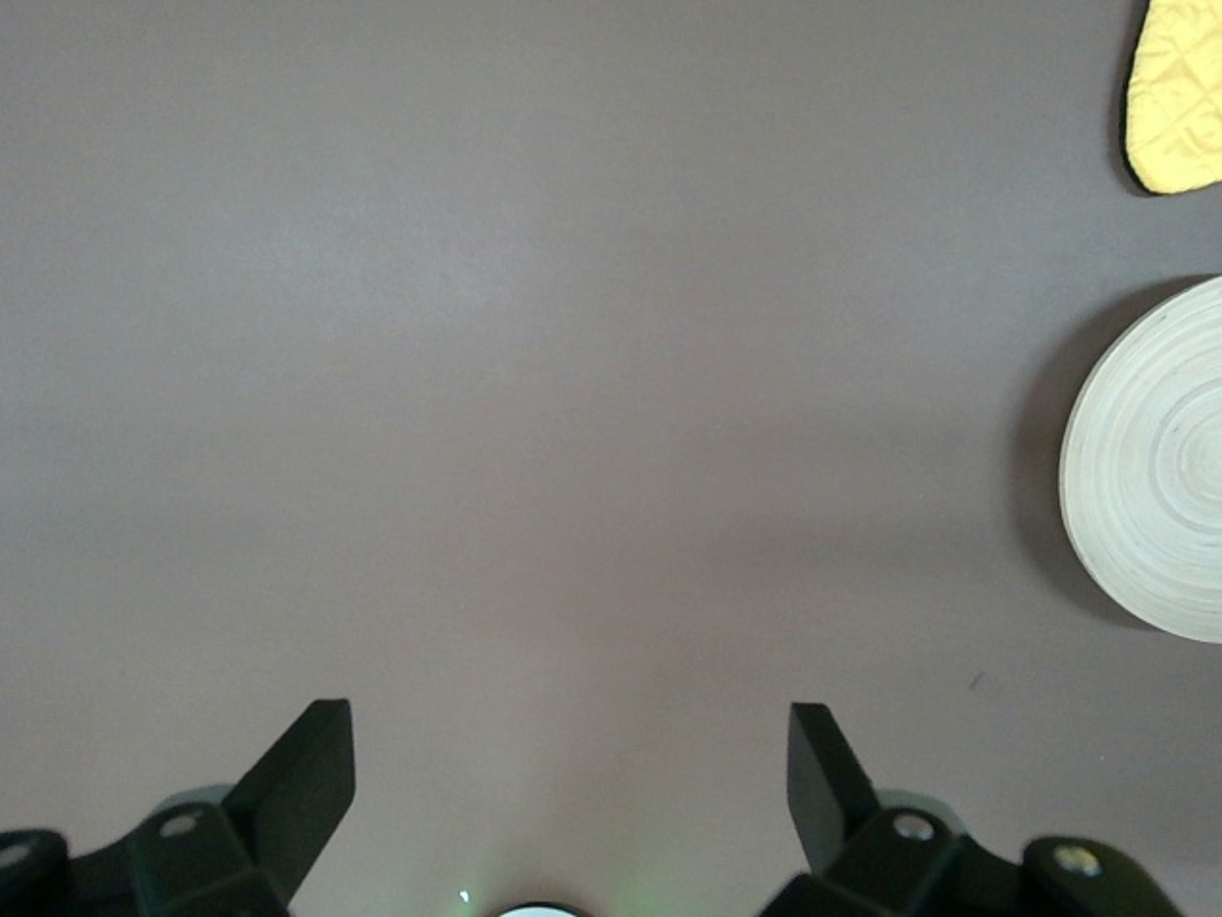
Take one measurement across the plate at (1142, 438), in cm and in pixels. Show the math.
Real span ≈ 23.8 cm
Edges: (1140, 319), (1140, 618)
Span in pixels = 618 - 319 = 299 px
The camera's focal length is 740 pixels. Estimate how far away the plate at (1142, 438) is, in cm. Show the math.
Depth = focal length · real span / span in pixels = 740 · 23.8 / 299 = 58.9 cm
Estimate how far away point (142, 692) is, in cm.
68.3
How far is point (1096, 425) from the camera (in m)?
0.576
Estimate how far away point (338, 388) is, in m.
0.624
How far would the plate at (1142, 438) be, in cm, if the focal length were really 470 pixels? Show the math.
Depth = focal length · real span / span in pixels = 470 · 23.8 / 299 = 37.4 cm
